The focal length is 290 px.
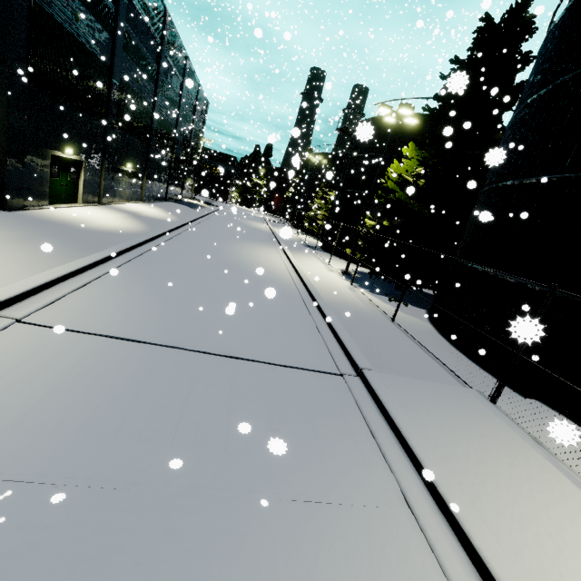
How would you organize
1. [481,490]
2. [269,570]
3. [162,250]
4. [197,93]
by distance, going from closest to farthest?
[269,570], [481,490], [162,250], [197,93]

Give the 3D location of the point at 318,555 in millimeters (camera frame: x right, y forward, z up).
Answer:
(290, 3039, -2768)

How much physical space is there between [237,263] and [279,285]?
3.03 metres

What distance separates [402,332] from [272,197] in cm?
7395

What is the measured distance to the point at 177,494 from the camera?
3.24 m

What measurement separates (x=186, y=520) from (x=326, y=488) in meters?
1.75

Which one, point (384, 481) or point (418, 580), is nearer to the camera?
point (418, 580)

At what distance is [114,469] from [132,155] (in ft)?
84.5

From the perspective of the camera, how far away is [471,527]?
350 cm

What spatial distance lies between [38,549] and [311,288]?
1081 centimetres

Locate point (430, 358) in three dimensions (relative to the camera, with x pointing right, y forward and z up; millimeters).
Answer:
(4345, 9000, -2095)

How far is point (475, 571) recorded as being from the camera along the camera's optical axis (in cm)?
323

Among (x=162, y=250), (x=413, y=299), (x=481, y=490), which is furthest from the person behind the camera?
(x=413, y=299)

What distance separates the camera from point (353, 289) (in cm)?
1568

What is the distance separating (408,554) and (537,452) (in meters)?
3.92

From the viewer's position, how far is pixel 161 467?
347 centimetres

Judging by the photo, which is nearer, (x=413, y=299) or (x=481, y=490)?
(x=481, y=490)

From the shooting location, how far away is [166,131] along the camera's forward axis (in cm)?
2970

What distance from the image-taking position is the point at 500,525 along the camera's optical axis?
3.68 metres

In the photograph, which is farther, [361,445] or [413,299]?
[413,299]

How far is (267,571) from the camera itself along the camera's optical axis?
2785 mm

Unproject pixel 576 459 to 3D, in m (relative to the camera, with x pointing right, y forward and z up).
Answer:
(5.45, 5.55, -3.23)

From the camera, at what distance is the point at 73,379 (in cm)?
443
